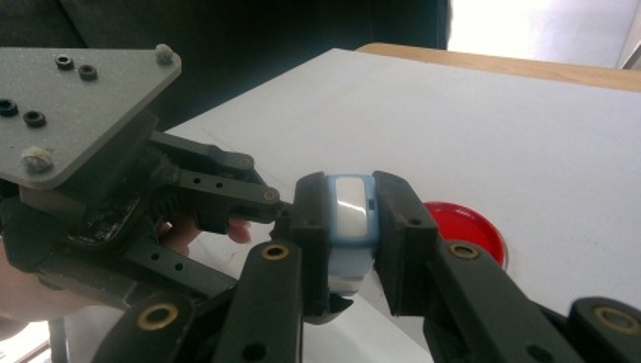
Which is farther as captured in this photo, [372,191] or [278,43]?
[278,43]

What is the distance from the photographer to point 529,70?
434mm

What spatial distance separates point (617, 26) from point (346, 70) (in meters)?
1.363

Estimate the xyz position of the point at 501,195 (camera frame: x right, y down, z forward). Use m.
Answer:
(0.138, 0.011, 0.250)

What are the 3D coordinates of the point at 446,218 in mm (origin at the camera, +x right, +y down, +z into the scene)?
(88, 26, 227)

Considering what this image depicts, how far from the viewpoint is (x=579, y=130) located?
11.40 inches

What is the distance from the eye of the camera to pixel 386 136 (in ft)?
1.133

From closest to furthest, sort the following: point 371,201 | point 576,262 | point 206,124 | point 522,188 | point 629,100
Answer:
point 371,201
point 576,262
point 522,188
point 629,100
point 206,124

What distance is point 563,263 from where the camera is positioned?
0.650ft

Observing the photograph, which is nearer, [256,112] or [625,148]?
[625,148]

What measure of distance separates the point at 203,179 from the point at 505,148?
262 mm

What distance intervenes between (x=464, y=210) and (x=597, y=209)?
91 mm

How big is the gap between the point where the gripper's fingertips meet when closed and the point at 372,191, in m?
0.029

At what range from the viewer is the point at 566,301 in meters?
0.181

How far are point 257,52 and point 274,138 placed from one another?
0.929 m

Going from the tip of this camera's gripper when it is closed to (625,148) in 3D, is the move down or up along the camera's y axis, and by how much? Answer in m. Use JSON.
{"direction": "up", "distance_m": 0.032}

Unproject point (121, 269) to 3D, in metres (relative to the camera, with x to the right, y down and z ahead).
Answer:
(-0.070, 0.031, 0.115)

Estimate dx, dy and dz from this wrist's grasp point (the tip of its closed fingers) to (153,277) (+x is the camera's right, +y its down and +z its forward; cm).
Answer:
(-6.7, 2.7, 0.1)

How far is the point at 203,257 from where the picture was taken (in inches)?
10.36

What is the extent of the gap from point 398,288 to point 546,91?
381 mm

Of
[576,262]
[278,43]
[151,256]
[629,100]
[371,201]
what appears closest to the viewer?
[371,201]

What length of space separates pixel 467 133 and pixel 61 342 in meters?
0.373

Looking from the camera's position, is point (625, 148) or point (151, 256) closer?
point (151, 256)

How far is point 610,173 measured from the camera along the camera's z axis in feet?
0.805

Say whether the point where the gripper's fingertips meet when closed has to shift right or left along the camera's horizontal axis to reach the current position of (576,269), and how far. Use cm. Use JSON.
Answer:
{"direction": "right", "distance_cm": 14.3}

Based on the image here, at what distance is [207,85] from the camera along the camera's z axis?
113.3 centimetres

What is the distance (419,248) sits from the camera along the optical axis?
6.6cm
